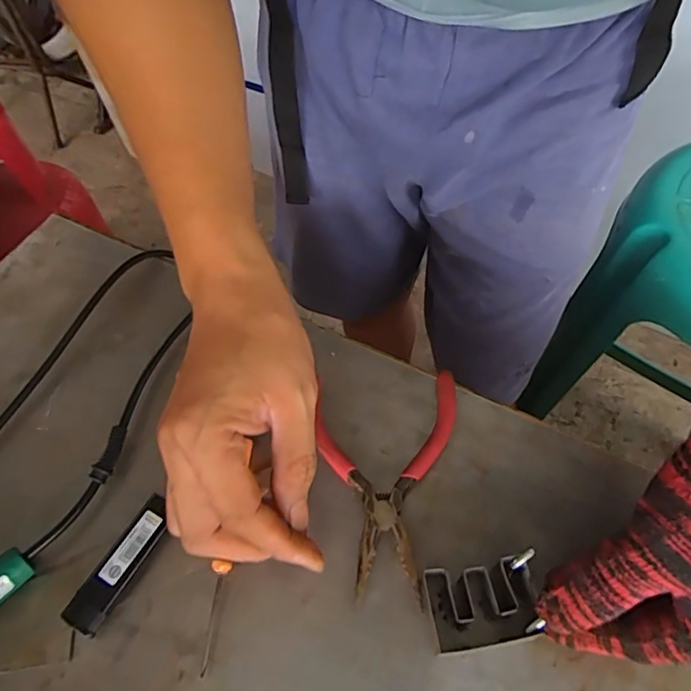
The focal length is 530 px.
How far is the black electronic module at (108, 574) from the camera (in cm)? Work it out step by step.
Opposite edges: (165, 503), (74, 629)
Actual size ≈ 9.0 cm
Size in the image = √((165 - 74)² + (629 - 503)²) = 155 px
Distance from the camera = focal length · actual size / size in the image = 530 · 9.0 / 155 = 30.8 cm
